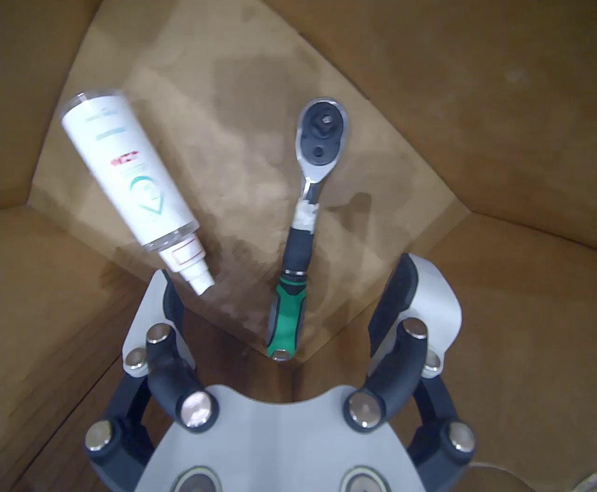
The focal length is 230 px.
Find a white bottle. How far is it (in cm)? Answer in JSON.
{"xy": [100, 122], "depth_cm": 11.3}
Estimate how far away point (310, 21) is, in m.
0.102
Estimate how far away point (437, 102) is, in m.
0.090
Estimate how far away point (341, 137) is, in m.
0.128
